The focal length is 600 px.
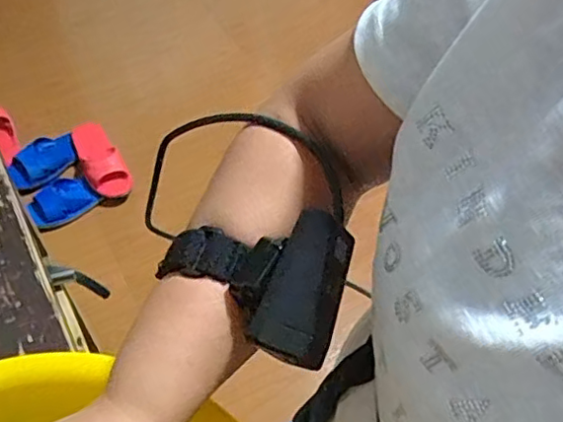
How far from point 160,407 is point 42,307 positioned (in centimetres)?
24.3

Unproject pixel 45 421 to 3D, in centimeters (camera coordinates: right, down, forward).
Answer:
(-13.7, 12.3, 34.9)

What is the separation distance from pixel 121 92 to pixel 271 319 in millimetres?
1525

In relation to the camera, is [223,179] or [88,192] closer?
[223,179]

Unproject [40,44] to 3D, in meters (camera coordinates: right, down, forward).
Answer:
(-0.722, -0.498, 1.789)

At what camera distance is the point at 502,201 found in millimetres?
205

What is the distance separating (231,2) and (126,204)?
0.832 m

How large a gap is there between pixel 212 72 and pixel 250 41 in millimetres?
161

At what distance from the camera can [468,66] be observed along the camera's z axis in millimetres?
223

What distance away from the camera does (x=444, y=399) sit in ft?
0.716

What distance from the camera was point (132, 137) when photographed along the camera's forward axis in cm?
165.1

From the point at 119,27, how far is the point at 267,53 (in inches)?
17.72

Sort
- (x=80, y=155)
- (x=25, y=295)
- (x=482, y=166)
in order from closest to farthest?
(x=482, y=166) → (x=25, y=295) → (x=80, y=155)

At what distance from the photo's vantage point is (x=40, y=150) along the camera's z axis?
1484mm

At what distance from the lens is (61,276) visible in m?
0.642

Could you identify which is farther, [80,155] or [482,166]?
[80,155]

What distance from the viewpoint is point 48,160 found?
57.84 inches

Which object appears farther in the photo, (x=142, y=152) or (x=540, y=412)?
(x=142, y=152)

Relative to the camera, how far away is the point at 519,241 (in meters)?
0.200

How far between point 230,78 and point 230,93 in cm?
4.5

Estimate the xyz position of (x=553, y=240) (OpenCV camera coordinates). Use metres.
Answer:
(0.089, 0.009, 0.195)

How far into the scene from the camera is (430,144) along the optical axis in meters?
0.236

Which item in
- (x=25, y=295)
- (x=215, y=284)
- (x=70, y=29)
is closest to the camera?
(x=215, y=284)
